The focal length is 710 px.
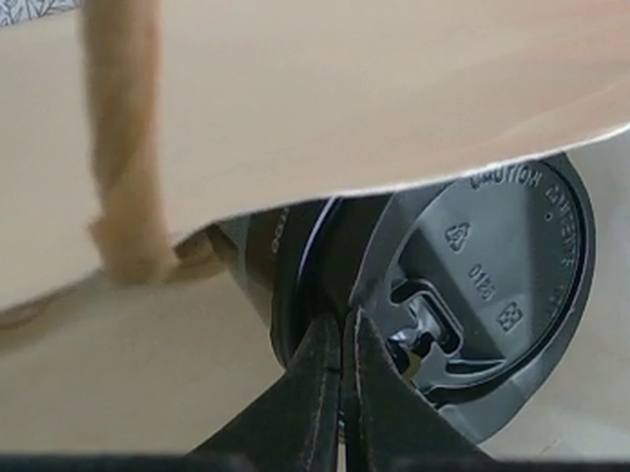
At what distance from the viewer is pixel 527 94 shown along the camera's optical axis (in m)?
0.11

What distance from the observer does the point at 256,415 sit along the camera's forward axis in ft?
0.30

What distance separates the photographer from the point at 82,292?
0.30 meters

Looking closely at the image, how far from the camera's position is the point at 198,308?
1.048 feet

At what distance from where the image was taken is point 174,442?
27.5 cm

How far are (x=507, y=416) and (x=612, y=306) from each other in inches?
1.80

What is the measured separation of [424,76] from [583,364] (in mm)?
112

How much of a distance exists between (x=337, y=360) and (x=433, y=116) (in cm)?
4.2

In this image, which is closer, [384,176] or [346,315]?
[384,176]

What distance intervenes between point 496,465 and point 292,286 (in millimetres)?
119

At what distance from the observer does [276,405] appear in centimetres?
9.3

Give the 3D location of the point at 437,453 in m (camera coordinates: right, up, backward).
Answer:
(0.013, -0.024, -0.078)

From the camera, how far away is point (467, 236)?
0.16m

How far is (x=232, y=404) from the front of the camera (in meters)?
0.29

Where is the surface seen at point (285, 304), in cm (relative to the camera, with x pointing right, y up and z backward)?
(-0.6, -1.5, -15.2)

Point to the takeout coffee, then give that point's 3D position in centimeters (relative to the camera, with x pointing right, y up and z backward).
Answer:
[486, 273], at (4.1, -0.9, -16.7)

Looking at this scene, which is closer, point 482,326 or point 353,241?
point 353,241

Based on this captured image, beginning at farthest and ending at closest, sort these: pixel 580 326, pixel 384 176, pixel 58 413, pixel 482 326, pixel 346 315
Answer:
pixel 58 413 → pixel 580 326 → pixel 482 326 → pixel 346 315 → pixel 384 176
